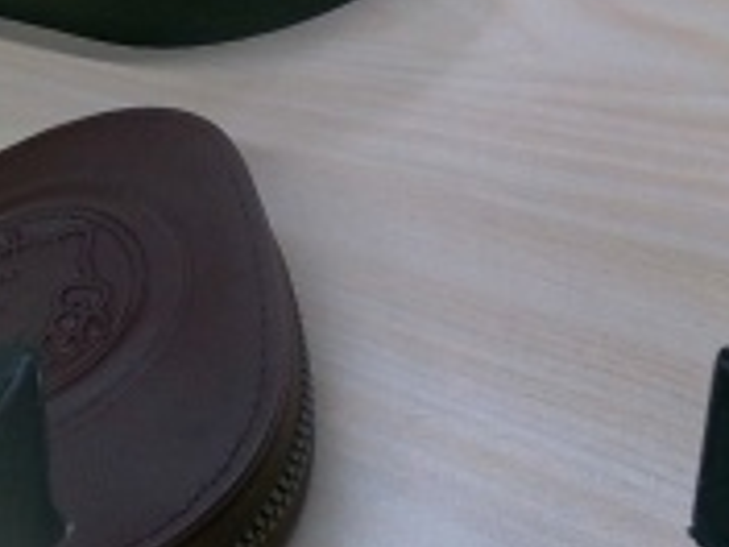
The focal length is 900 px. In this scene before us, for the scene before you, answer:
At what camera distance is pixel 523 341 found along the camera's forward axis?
17.0 cm

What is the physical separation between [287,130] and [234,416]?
0.314 feet

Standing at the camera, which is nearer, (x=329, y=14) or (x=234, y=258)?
(x=234, y=258)

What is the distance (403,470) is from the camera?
158mm

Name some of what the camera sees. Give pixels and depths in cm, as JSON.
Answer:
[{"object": "pouch", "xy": [101, 358], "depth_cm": 15.1}]

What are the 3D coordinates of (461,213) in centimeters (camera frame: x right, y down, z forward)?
(2.0, -1.2, 19.1)

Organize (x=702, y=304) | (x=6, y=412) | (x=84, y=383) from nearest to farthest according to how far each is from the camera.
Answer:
(x=6, y=412) < (x=84, y=383) < (x=702, y=304)

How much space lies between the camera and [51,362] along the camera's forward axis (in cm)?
15.3

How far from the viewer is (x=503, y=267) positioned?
181mm

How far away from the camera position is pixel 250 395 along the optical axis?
141 millimetres

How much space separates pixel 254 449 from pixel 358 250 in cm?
6.5

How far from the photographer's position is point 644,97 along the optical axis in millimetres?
202

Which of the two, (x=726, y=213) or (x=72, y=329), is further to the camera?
(x=726, y=213)

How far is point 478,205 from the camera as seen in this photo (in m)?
0.192

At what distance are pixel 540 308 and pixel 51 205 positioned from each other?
9.8 centimetres

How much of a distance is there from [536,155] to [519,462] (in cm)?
7.2

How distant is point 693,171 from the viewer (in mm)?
187

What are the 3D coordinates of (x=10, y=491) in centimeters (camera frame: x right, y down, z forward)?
(-3.4, 2.1, 8.4)
